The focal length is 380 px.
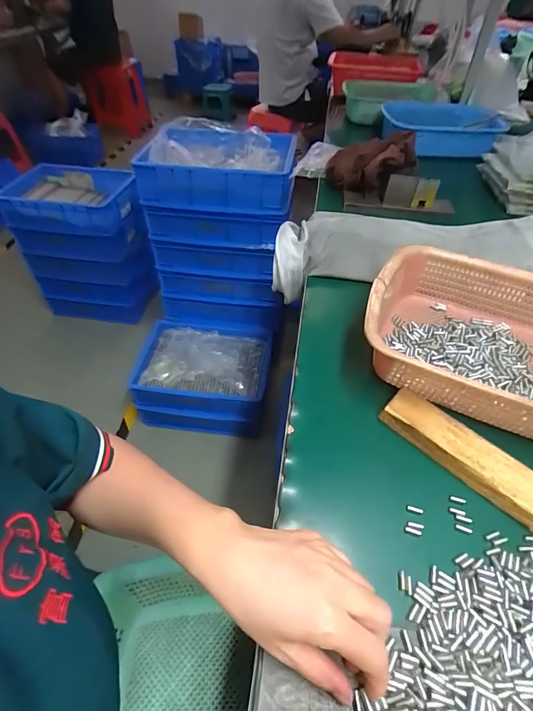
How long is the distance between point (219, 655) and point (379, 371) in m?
0.33

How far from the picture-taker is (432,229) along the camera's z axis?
0.65 meters

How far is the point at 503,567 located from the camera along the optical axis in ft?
1.00

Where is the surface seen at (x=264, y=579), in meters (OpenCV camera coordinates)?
(-0.001, 0.142, 0.240)

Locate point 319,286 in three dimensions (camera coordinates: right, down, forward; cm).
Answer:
(8.2, -10.7, 58.6)

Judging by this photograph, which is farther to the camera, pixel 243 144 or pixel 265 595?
pixel 243 144

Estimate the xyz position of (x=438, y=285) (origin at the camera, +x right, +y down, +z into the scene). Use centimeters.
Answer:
(23.2, -9.4, 51.0)

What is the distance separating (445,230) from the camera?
654mm

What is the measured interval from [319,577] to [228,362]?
93.6cm

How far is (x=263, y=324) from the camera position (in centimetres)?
127.8

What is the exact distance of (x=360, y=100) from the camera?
3.342ft

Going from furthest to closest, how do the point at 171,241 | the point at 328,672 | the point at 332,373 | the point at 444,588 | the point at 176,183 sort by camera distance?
the point at 171,241 → the point at 176,183 → the point at 332,373 → the point at 444,588 → the point at 328,672

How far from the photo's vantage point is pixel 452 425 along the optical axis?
37.7cm

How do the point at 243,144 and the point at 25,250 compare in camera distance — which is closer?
the point at 243,144

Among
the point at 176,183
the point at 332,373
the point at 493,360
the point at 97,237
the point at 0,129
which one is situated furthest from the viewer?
the point at 0,129

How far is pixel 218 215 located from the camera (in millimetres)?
1023

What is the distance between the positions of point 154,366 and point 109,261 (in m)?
0.44

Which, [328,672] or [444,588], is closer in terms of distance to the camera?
[328,672]

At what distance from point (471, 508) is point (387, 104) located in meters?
1.05

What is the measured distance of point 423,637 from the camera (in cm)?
27.1

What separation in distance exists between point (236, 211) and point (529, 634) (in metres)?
0.98

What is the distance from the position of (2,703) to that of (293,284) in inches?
21.05

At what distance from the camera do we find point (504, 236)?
1.937 feet
